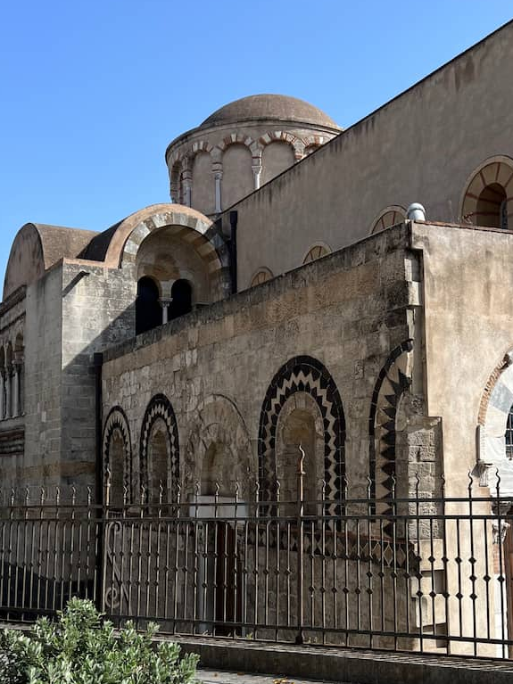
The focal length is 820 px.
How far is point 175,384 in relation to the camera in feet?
42.7

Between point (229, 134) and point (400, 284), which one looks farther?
point (229, 134)

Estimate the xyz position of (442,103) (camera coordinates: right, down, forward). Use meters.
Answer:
(2.80, -3.58, 12.31)

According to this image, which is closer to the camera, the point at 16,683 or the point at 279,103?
the point at 16,683

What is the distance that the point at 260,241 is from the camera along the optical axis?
17107 millimetres

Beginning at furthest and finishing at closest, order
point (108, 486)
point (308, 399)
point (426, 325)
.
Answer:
point (108, 486), point (308, 399), point (426, 325)

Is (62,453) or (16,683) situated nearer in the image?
(16,683)

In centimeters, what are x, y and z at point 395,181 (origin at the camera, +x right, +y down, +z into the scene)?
(225, -258, 1321)

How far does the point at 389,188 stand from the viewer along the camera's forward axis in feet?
43.8

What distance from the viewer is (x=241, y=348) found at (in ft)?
36.1

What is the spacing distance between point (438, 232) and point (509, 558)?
136 inches

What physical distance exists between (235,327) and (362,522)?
3.84m

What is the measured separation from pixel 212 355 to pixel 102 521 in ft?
14.3

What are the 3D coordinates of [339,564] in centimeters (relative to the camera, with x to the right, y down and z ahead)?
(89, 239, 857)

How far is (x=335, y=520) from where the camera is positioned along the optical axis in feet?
21.6

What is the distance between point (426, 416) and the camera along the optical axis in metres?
7.80

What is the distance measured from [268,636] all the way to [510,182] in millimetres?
6771

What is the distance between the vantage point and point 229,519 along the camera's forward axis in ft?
23.1

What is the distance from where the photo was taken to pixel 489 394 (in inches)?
325

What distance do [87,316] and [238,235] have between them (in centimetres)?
382

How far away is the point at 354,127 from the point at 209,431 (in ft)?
20.0

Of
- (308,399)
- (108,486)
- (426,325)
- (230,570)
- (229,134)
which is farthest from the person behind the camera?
(229,134)

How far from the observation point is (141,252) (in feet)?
57.3
